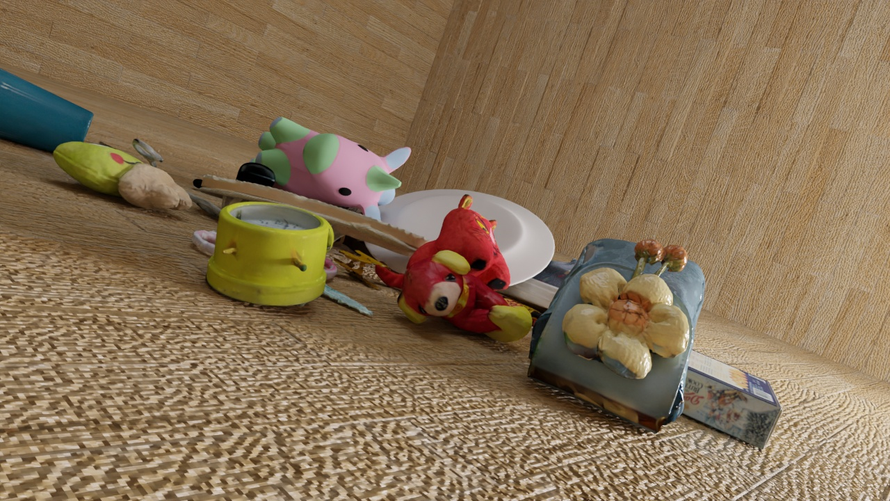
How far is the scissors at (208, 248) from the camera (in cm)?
53.5
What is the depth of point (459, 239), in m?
0.609
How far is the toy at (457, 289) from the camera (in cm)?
56.4
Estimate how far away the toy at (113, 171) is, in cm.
60.7
